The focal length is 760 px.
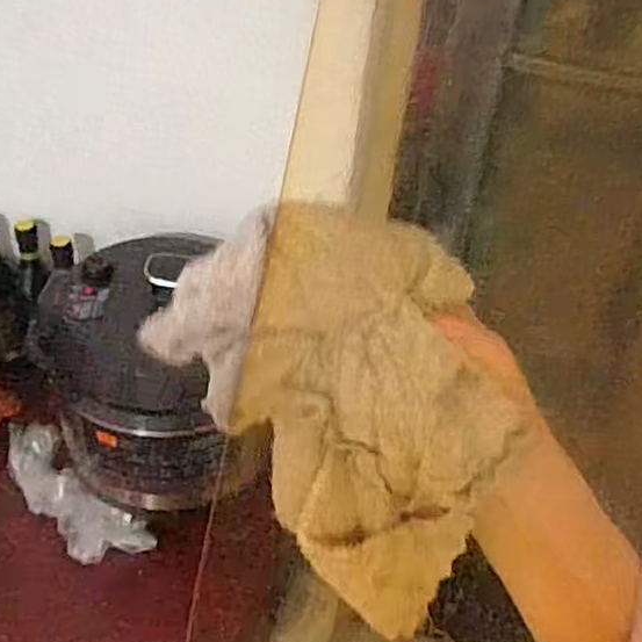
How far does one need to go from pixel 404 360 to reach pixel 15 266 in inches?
34.35

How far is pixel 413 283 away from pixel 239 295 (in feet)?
0.247

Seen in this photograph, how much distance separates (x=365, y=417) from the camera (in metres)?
0.323

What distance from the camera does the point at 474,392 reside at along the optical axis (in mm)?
325

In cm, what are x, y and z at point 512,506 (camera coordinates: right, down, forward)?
(9.5, 9.2, 37.9)

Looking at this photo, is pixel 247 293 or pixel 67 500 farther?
pixel 67 500

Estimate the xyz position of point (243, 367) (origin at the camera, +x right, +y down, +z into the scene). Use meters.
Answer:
(-0.031, 0.019, 0.305)

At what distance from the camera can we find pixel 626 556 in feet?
1.139

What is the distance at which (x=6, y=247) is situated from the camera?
1.048m

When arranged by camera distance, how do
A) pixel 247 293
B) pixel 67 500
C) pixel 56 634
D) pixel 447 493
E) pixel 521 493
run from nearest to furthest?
1. pixel 247 293
2. pixel 447 493
3. pixel 521 493
4. pixel 67 500
5. pixel 56 634

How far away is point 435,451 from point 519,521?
85 millimetres

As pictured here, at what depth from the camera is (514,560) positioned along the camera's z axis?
0.374 m

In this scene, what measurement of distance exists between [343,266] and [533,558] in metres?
0.178

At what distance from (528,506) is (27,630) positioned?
92.5 centimetres

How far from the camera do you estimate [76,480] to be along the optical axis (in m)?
0.965

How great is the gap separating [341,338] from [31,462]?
0.825m

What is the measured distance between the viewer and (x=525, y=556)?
372 mm

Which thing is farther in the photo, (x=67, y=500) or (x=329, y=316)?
(x=67, y=500)

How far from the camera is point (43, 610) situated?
1.077 metres

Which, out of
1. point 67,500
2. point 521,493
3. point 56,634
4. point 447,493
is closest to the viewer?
point 447,493

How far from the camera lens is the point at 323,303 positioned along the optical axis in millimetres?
310

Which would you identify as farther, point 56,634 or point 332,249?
point 56,634

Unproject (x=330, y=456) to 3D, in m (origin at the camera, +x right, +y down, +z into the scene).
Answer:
(0.004, 0.061, 0.342)
